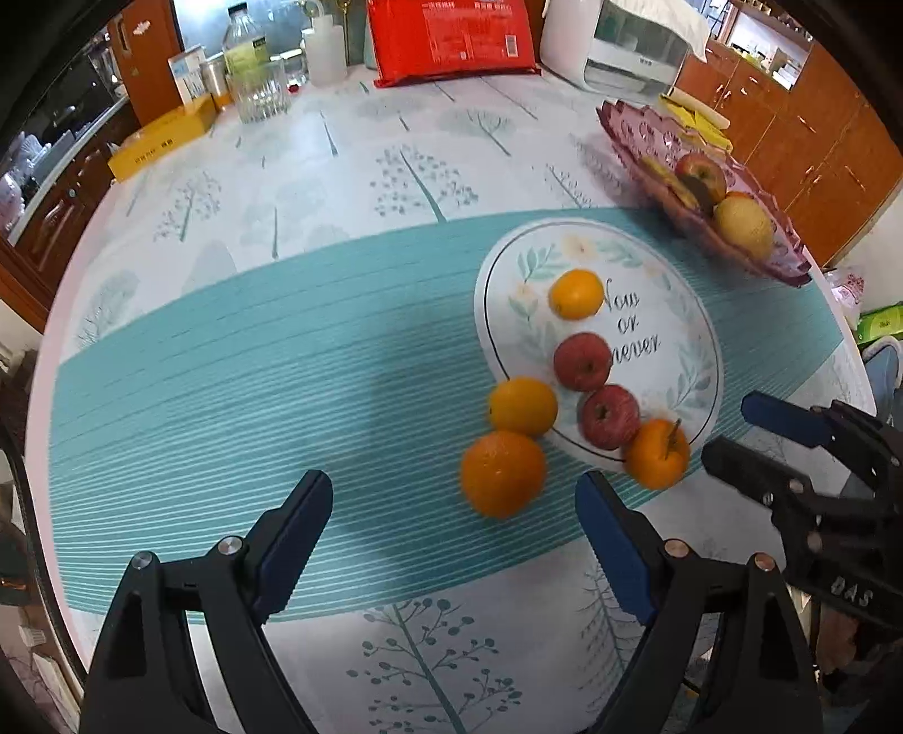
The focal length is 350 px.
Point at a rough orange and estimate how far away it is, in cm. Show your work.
Pixel: (503, 470)
Endpoints: (469, 500), (536, 442)
Span in pixels = √((536 − 469)² + (500 − 442)²) = 89 px
Physical span ≈ 3.9 cm
Distance from the camera = focal length × physical span / span in pixels = 350 × 3.9 / 89 = 15.3 cm
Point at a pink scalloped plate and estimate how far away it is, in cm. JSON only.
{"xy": [638, 133], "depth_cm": 28.0}
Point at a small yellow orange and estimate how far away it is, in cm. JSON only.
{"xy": [578, 294], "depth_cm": 19.5}
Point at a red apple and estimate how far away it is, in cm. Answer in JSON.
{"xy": [581, 360], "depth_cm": 17.4}
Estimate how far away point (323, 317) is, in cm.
20.5
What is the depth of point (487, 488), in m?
0.139
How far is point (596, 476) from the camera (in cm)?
10.5
